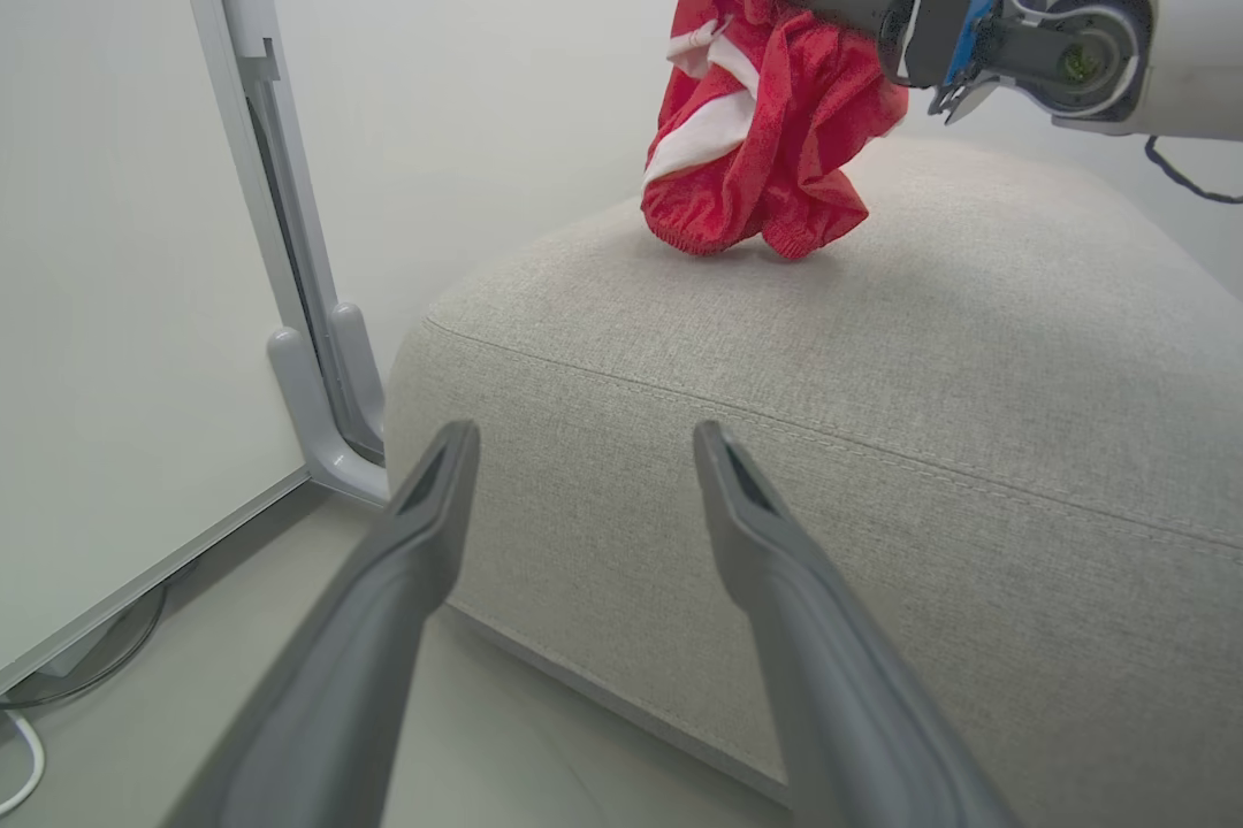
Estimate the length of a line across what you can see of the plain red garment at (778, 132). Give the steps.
True size ~ 13.1 cm
Endpoints: (660, 110), (862, 148)
Size in the image = sqrt((862 - 660)**2 + (148 - 110)**2) = 206 px
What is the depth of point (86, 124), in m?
0.39
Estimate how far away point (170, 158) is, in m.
0.45
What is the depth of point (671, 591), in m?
0.29
